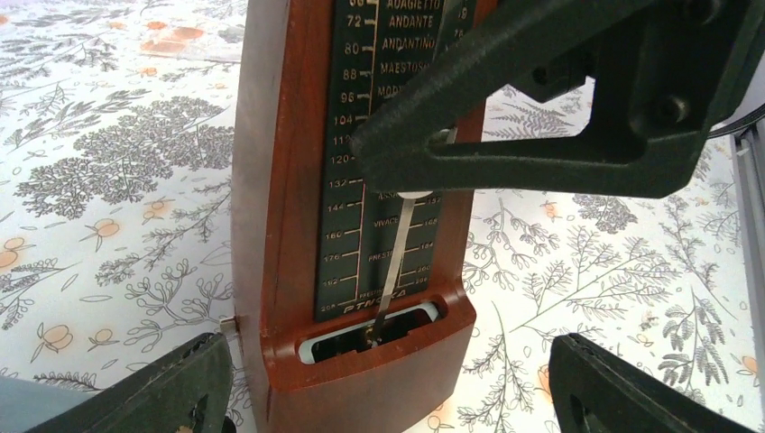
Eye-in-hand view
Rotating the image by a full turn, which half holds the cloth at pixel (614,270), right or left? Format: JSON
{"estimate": "right"}
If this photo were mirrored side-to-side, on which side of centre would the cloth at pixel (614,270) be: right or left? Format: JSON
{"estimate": "left"}
